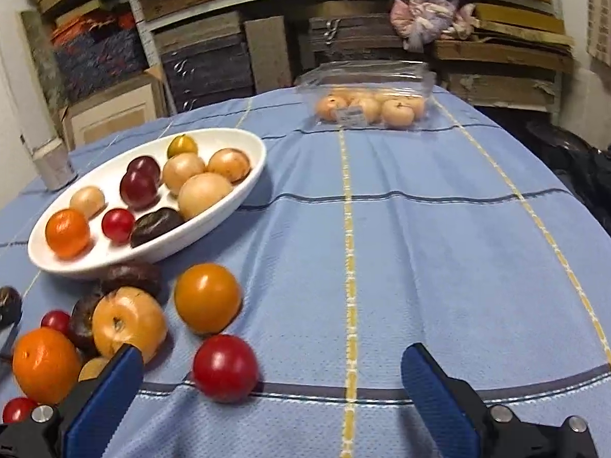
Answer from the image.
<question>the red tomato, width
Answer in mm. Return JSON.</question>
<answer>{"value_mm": 32}</answer>
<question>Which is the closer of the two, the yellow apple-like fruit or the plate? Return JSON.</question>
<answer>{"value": "yellow apple-like fruit"}</answer>
